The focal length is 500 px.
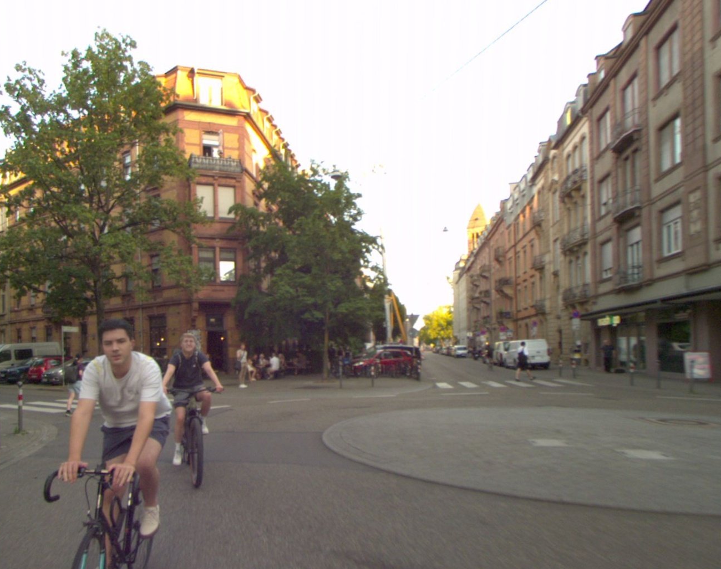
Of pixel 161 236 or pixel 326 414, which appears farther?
pixel 161 236

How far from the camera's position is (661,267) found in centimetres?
2405

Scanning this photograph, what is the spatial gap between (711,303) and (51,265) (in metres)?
28.4

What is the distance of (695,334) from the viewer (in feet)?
67.8

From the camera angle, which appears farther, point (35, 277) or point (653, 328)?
point (653, 328)

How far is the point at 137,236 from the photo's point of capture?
936 inches

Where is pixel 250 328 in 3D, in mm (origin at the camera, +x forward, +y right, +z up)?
(30045, -6878, -2690)

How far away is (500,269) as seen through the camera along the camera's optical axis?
64761 mm

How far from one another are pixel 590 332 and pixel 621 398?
18.7 metres

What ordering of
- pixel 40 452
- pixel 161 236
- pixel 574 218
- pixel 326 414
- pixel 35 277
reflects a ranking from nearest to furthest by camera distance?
pixel 40 452, pixel 326 414, pixel 35 277, pixel 161 236, pixel 574 218

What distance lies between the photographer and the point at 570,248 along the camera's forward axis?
3506 cm

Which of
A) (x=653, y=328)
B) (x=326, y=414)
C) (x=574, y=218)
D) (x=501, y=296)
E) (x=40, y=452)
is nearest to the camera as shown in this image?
(x=40, y=452)

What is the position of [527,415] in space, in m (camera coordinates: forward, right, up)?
(11.46, 3.55, -2.92)

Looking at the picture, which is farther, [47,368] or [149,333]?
[149,333]

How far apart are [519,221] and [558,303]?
606 inches

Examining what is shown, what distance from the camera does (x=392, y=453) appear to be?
7190 millimetres

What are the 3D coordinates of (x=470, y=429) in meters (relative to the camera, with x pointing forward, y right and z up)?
(9.02, 1.86, -2.59)

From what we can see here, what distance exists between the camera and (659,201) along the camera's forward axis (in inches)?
961

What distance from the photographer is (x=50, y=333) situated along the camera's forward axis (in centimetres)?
3597

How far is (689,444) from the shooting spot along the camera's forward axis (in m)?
7.90

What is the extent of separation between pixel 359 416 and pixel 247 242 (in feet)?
68.0

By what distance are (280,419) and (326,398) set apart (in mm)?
5826

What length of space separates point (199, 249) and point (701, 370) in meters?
23.2
